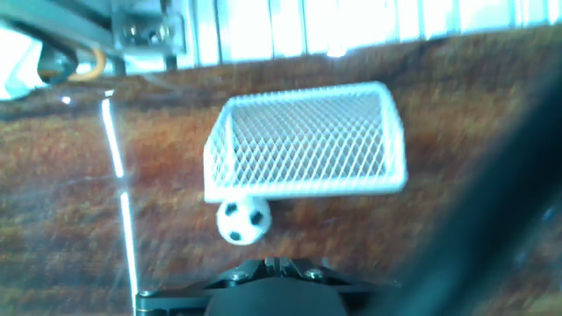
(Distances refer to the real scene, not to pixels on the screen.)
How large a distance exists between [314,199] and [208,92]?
0.11 m

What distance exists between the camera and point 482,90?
0.874 feet

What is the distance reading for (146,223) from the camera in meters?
0.30

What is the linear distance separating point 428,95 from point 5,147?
320 millimetres

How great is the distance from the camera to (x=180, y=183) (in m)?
0.29

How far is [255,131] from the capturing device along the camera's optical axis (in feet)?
0.93

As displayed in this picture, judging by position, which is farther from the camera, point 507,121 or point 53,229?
point 53,229

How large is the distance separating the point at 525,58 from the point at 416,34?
0.236 ft

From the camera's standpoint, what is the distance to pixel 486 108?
0.874 feet

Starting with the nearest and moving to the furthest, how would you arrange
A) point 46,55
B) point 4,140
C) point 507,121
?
1. point 507,121
2. point 46,55
3. point 4,140

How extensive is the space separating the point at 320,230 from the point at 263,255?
4.6 centimetres

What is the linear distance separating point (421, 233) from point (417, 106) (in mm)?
87

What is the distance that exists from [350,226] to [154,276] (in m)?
0.15

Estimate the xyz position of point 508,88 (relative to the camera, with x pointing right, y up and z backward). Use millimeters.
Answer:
(149, 44, -264)

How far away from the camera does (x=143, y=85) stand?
0.968 ft

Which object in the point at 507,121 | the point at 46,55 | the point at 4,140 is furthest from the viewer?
the point at 4,140

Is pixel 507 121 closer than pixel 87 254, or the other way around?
pixel 507 121

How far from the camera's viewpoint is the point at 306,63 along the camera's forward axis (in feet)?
0.92

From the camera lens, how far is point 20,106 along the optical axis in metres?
0.31

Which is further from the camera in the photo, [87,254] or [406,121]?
[87,254]

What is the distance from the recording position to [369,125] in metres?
0.27

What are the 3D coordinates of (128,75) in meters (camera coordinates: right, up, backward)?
(-0.115, 0.059, -0.296)

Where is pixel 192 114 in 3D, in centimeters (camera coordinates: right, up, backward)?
(-6.7, 2.9, -29.1)
